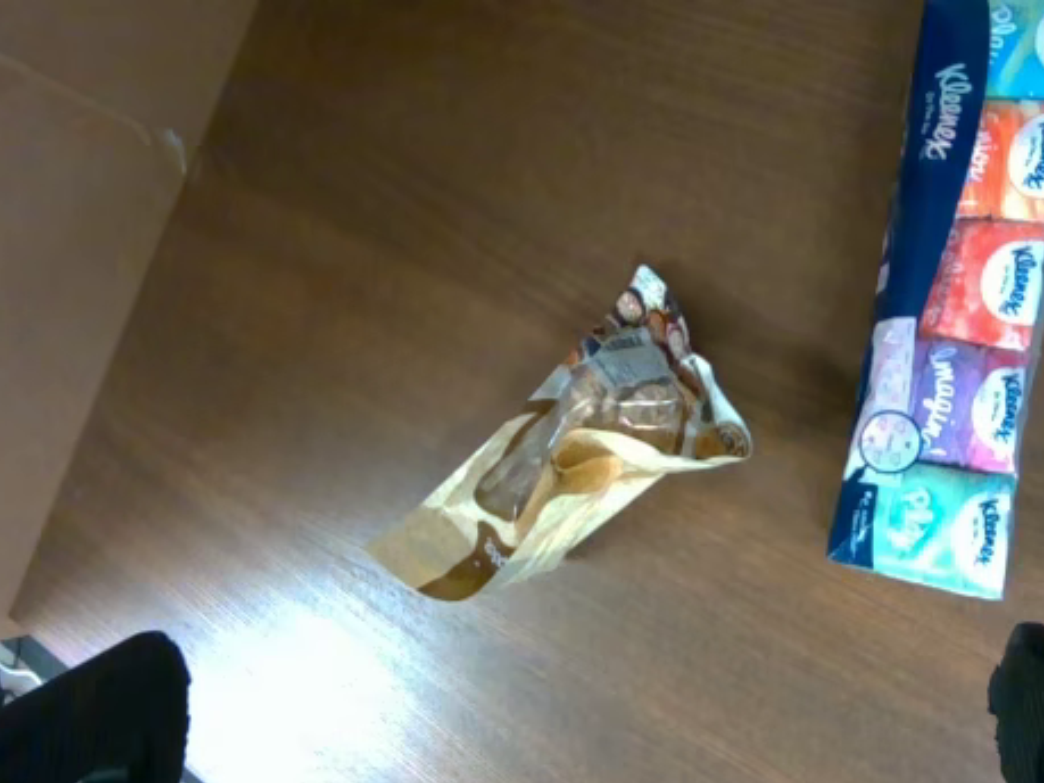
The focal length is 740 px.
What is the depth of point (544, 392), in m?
0.426
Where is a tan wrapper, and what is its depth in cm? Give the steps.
Pixel: (631, 419)
Opposite edges: (460, 600), (698, 358)
Size in pixels = sqrt((698 - 460)^2 + (600 - 358)^2) = 339 px
Real size ≈ 17.7 cm
Depth = focal length * real size / size in pixels = 740 * 17.7 / 339 = 38.6 cm
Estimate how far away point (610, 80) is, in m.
0.446
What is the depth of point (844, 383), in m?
0.387
